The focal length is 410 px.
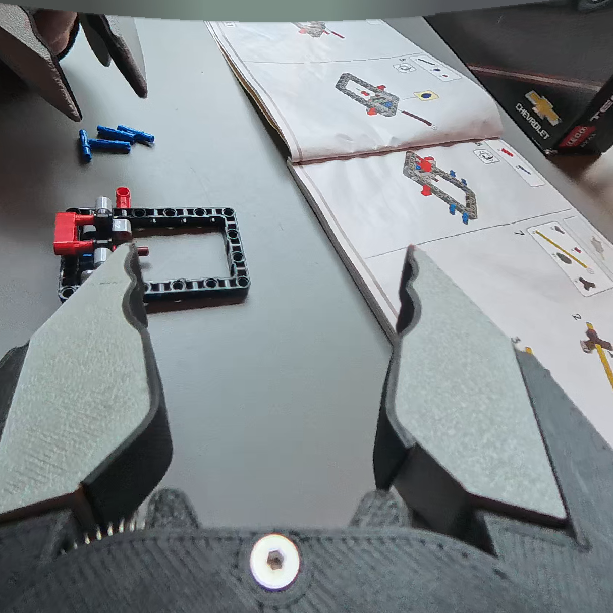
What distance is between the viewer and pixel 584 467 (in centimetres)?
7.1

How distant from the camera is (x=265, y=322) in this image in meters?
0.20

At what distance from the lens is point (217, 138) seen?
0.27 meters

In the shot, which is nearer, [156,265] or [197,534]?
[197,534]

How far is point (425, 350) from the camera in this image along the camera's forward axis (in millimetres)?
91

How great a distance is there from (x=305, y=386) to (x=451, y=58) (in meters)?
0.40

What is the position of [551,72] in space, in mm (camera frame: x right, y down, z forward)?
(197, -190, 336)

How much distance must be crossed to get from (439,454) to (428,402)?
0.036ft

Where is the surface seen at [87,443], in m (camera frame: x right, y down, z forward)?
(-0.037, 0.023, 0.067)

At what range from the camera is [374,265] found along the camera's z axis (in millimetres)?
233

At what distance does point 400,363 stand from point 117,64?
19.6 cm

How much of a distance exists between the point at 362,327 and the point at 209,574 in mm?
172

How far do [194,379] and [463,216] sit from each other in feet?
0.66

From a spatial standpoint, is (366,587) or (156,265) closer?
(366,587)

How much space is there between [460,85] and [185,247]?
28.1 cm

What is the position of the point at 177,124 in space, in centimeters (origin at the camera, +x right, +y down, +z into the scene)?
(-8.9, -12.5, 26.6)

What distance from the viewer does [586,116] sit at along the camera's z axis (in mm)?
321

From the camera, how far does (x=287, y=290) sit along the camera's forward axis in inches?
8.50

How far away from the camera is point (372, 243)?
0.24m

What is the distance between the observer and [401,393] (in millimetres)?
80
